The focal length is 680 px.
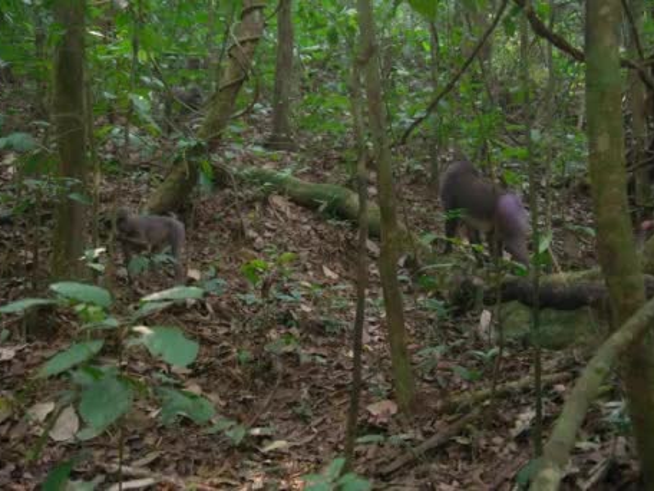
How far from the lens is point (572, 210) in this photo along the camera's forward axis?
8915 millimetres

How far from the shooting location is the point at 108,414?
89.2 inches

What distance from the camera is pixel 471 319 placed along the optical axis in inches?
224

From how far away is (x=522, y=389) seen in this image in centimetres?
407

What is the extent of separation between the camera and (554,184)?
898 cm

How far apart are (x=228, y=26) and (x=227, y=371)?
2392 millimetres

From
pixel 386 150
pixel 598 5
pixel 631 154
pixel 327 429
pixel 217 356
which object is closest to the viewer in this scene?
pixel 598 5

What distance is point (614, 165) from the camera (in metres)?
2.06

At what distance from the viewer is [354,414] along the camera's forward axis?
3.26m

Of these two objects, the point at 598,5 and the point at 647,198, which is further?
the point at 647,198

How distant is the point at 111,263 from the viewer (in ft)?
12.5

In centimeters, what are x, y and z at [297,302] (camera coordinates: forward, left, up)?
(588, 25, -49)

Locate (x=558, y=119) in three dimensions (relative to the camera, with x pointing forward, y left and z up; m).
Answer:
(7.30, -2.49, 1.35)

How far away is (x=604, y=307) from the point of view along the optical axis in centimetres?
437

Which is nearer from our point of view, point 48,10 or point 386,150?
point 386,150

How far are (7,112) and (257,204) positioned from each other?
285cm

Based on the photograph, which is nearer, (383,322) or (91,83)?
(91,83)

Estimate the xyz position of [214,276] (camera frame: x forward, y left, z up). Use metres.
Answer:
(6.06, 0.99, -0.27)

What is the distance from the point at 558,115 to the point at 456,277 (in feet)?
11.7

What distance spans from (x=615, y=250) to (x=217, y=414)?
3.12 metres

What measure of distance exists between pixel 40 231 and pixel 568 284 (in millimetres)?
4498

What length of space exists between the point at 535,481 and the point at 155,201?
623cm

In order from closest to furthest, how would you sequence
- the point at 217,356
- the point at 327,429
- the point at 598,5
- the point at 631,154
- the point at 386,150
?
1. the point at 598,5
2. the point at 386,150
3. the point at 327,429
4. the point at 217,356
5. the point at 631,154
